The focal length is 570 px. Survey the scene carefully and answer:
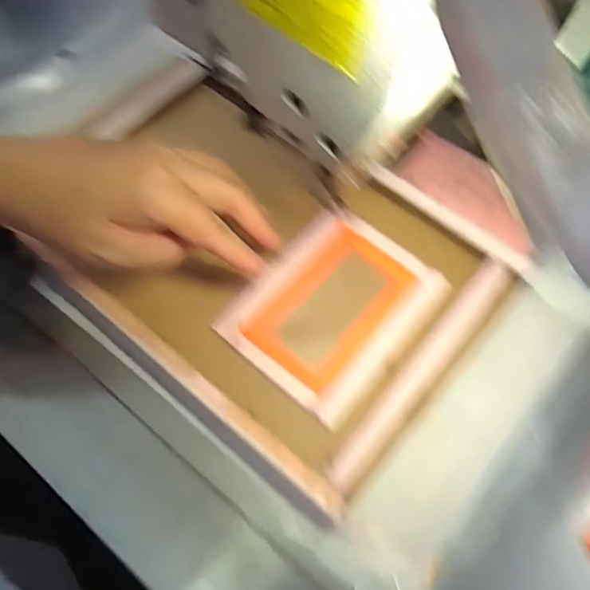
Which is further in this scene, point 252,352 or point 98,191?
point 252,352

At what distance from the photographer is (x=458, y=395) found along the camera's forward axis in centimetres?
33.0

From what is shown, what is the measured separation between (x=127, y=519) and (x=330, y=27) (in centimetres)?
25.7

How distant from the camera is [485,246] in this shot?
36.7 cm

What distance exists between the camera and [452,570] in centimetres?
29.7

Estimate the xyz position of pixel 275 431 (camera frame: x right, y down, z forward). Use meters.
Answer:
(-0.011, 0.076, 0.315)

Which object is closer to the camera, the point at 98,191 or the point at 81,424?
the point at 98,191

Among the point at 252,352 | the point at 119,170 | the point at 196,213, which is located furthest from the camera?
the point at 252,352

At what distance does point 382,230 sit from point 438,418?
12.5 cm

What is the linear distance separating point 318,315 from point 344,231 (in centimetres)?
6.6

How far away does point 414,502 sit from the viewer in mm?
307

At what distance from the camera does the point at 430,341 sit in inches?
13.31

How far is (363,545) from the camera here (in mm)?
293

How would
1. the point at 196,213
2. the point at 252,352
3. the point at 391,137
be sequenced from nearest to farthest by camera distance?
the point at 391,137 < the point at 196,213 < the point at 252,352

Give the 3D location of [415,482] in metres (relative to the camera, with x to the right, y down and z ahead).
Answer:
(0.066, 0.102, 0.310)

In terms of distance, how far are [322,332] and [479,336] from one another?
0.10 meters

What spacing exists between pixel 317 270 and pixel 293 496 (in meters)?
0.14

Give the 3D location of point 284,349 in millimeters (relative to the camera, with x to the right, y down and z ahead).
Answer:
(-6, 33, 342)

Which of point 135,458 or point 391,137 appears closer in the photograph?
point 391,137

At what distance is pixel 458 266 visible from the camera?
1.218 feet

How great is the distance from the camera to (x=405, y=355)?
1.107 ft

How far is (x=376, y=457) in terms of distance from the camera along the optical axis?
0.31 metres

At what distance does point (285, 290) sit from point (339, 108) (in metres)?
0.14
